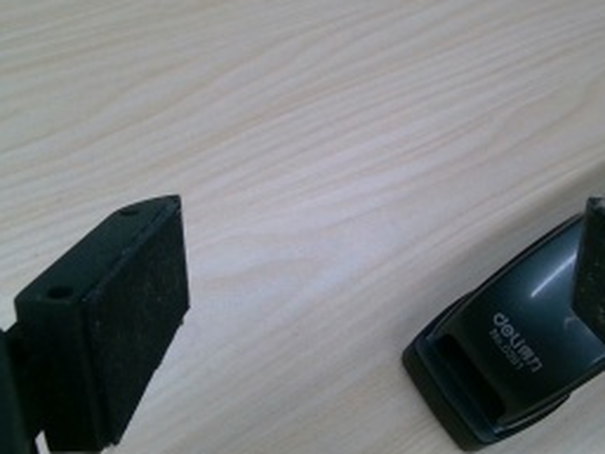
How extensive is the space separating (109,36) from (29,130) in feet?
0.237

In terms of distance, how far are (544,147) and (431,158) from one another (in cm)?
6.5

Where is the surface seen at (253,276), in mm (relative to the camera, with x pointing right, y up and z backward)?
(-20, -21, -216)

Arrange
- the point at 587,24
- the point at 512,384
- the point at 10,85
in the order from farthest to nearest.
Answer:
the point at 587,24 → the point at 10,85 → the point at 512,384

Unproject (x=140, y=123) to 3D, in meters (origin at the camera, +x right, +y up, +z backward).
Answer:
(-0.078, 0.050, -0.255)

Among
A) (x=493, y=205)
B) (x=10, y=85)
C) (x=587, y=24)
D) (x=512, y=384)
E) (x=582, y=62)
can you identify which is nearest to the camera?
(x=512, y=384)

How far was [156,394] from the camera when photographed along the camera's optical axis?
0.189m

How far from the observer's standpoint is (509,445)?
0.607 ft

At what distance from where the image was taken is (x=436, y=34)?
0.305 m

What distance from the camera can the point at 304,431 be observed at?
185 mm

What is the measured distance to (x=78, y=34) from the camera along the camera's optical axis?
0.931 ft

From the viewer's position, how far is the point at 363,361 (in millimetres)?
199

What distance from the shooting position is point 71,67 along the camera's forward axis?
10.68 inches

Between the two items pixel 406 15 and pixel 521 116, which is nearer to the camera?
pixel 521 116

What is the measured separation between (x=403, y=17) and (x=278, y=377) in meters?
0.231

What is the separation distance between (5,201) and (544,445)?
0.241m

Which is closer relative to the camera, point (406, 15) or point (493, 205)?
point (493, 205)

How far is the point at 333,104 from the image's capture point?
26.9 cm

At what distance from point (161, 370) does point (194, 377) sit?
12mm

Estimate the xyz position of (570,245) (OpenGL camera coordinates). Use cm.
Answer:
(9.6, -0.7, -17.5)

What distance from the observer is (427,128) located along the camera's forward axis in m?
0.264

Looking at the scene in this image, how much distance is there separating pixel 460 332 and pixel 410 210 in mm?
76

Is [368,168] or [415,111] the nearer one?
[368,168]
